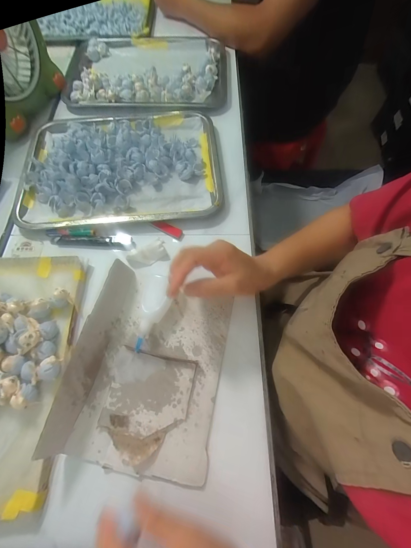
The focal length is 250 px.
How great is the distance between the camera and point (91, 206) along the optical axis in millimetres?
423

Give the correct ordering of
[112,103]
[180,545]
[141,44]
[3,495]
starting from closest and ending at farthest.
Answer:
[180,545] < [3,495] < [112,103] < [141,44]

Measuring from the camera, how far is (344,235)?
1.184ft

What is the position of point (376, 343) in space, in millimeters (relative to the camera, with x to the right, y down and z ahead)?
(155, 63, 224)

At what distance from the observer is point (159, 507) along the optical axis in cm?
21.9

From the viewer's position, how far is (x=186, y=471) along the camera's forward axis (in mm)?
277

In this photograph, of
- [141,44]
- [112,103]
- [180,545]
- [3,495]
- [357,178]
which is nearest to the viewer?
[180,545]

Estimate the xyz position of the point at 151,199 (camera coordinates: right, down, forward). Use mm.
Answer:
(-98, -134, 442)

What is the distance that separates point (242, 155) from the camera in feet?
1.542

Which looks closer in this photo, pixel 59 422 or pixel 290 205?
pixel 59 422

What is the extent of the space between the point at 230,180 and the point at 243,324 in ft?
0.824

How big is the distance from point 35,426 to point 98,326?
0.447 feet

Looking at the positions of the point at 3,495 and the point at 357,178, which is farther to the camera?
the point at 357,178

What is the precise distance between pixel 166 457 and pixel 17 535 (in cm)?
16.6

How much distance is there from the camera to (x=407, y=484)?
167mm

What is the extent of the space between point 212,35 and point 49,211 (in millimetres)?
675

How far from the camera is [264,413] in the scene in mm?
318

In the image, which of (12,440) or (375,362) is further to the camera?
(12,440)

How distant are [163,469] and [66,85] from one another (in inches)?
28.02

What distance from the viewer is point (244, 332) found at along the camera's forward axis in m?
0.356

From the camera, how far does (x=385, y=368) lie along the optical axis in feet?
0.690

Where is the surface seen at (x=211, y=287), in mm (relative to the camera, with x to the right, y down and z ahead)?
(7, 16, 281)

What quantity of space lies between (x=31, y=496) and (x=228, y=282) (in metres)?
0.313
